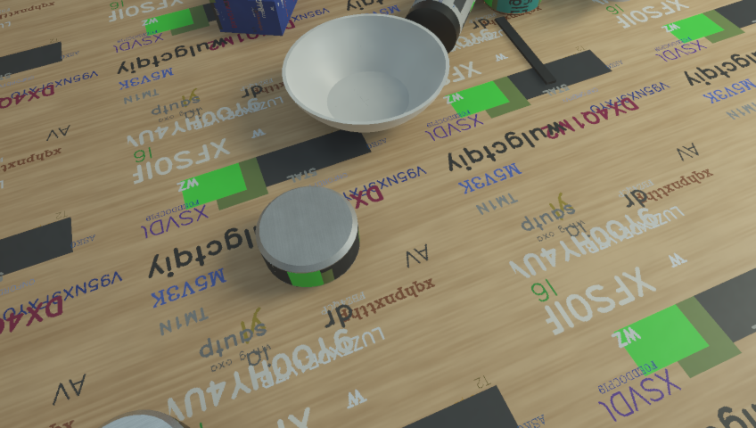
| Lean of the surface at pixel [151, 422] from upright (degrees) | 90 |
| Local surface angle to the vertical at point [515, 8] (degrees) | 0 |
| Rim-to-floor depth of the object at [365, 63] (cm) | 4.6 |
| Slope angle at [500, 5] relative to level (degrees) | 89 |
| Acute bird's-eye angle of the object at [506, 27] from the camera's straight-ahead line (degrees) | 15 |
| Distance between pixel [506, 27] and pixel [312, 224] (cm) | 36.4 |
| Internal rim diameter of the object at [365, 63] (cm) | 15.9 |
